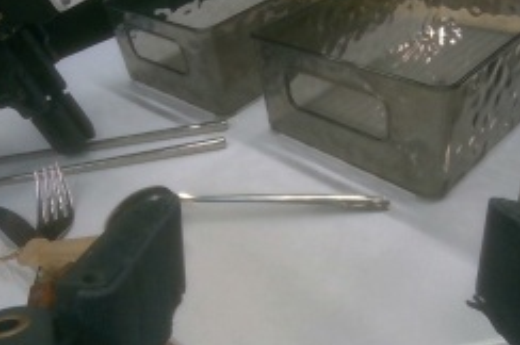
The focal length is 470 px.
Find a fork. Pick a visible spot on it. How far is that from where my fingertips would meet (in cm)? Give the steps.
Where the fingertips would meet: at (326, 221), depth: about 11.2 cm
Fork: at (52, 190), depth: about 33.1 cm
Forward = object depth - fingertip depth = 33.1 - 11.2 = 21.9 cm
Right of the fingertips: about -17.9 cm
Down from the fingertips: about -0.9 cm
Straight-line distance = sqrt(forward^2 + right^2 + down^2) = sqrt(21.9^2 + (-17.9)^2 + (-0.9)^2) = 28.3 cm
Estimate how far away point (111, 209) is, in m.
0.312
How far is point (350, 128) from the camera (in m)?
0.297
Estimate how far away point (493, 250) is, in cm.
9.7
